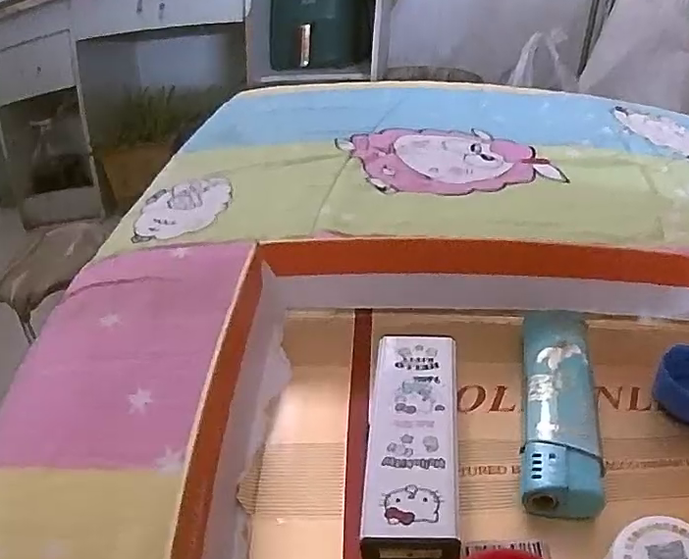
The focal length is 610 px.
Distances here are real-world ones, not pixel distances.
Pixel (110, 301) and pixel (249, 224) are 3 in apart.
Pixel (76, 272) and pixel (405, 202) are 36 in apart.
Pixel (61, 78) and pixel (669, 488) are 71 in apart.
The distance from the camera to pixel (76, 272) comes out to 41 in.
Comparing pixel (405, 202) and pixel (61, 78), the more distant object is pixel (61, 78).
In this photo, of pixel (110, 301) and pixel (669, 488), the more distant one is pixel (110, 301).
